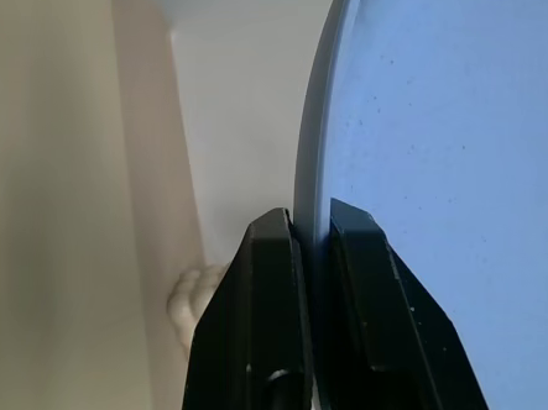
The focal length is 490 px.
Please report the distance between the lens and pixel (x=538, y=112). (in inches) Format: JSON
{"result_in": 5.6}

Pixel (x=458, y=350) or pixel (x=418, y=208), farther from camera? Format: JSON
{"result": "pixel (x=418, y=208)"}

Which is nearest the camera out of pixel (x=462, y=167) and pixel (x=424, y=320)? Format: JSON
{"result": "pixel (x=424, y=320)"}

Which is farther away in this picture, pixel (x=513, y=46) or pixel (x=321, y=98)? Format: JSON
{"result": "pixel (x=513, y=46)"}

